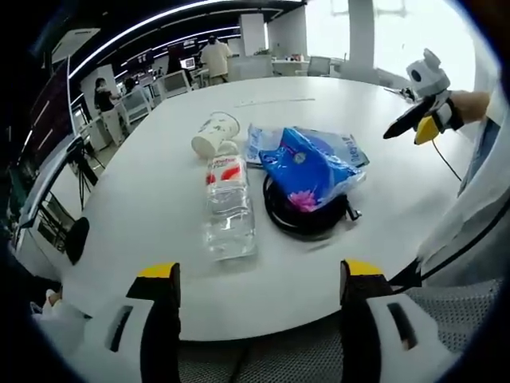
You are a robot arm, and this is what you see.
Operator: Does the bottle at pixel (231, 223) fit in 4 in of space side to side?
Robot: Yes
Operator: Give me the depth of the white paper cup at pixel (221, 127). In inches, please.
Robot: Around 11 in
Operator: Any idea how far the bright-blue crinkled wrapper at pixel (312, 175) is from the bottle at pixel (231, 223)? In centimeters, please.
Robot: Around 11 cm
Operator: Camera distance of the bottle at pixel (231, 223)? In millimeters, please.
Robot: Around 173 mm
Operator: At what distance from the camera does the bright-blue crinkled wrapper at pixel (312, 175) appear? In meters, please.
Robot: Around 0.20 m
